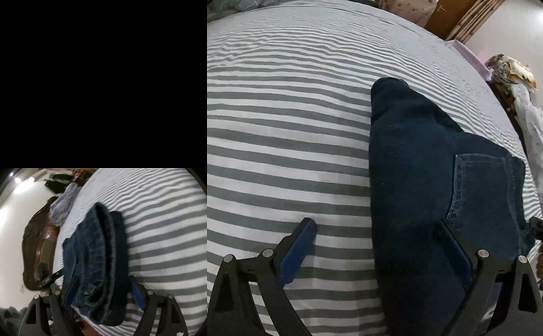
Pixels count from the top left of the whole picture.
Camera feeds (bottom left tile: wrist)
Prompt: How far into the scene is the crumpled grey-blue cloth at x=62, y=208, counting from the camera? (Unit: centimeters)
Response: Depth: 82.9 cm.

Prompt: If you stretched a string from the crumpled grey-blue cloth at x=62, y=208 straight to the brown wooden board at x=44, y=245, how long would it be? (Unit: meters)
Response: My estimate is 0.750 m.

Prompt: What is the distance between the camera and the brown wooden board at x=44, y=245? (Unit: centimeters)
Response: Close to 114.7 cm.

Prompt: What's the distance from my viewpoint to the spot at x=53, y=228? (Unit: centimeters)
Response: Looks like 127.4 cm.

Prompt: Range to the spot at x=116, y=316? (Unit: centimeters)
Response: Maybe 9.6 cm.

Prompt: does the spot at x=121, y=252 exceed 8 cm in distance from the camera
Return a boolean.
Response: true

